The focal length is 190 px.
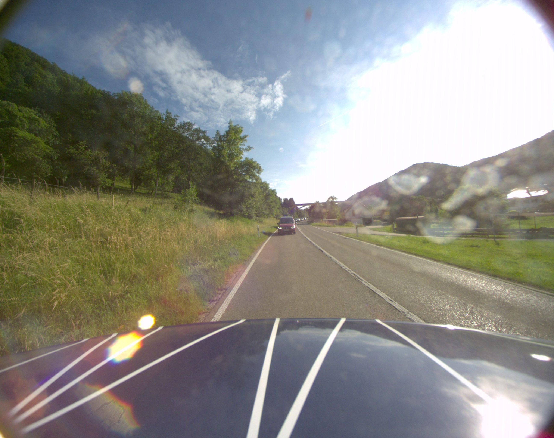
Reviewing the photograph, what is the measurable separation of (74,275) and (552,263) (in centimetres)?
1556

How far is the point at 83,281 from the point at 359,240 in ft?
43.6

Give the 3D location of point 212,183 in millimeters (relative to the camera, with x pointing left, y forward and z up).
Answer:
(8169, 24059, 4671)

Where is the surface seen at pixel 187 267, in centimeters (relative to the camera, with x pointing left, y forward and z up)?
(310, 667, -159)

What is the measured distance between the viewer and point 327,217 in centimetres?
5582

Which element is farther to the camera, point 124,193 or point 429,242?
point 124,193

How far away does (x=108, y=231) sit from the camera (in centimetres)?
725

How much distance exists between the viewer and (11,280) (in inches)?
130

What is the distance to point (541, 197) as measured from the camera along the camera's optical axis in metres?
64.5

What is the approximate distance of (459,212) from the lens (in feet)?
128

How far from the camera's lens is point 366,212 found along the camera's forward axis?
6449 centimetres

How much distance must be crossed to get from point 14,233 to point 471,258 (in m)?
16.1

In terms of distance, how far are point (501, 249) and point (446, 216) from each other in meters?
38.4

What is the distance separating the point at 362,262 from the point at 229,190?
20797 millimetres

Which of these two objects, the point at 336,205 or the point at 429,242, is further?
the point at 336,205

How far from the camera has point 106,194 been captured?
105 feet

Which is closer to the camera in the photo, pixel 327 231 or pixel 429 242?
pixel 429 242

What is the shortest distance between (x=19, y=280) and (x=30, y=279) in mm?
295

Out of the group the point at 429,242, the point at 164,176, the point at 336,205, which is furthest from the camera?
the point at 336,205

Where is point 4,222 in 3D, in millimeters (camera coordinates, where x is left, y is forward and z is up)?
(6812, 4838, -36)

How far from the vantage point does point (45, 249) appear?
4.41 meters

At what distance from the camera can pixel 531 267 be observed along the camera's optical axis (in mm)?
7418

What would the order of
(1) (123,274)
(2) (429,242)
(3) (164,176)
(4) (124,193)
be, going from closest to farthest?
(1) (123,274)
(2) (429,242)
(4) (124,193)
(3) (164,176)
